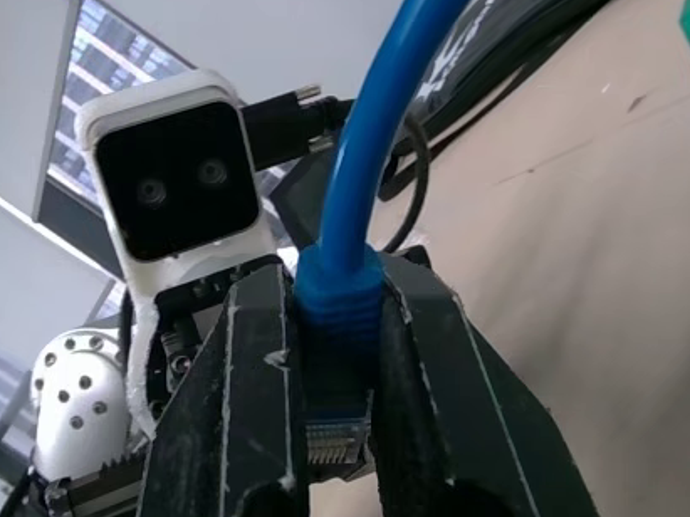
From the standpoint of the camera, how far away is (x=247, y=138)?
7.71 inches

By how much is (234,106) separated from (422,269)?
4.67 inches

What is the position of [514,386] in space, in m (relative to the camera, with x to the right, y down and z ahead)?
(0.017, 0.013, 0.070)

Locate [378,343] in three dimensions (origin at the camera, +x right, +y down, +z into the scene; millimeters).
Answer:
(4, 10, 82)

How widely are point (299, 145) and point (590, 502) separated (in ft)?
0.502

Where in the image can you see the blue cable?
(400,54)

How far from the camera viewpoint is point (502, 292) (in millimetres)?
348

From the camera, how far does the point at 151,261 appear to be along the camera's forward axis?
0.191 m

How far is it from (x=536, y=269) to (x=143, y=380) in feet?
0.696

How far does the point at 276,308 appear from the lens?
77 millimetres

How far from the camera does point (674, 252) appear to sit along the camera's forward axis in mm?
253

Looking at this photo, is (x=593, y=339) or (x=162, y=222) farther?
(x=593, y=339)

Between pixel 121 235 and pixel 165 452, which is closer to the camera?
pixel 165 452

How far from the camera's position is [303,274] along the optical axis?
8.2 centimetres

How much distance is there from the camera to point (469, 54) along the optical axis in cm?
61.3

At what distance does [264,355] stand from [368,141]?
0.081ft

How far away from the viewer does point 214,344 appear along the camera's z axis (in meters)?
0.074

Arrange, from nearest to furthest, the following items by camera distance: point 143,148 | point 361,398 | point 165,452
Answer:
point 165,452 → point 361,398 → point 143,148
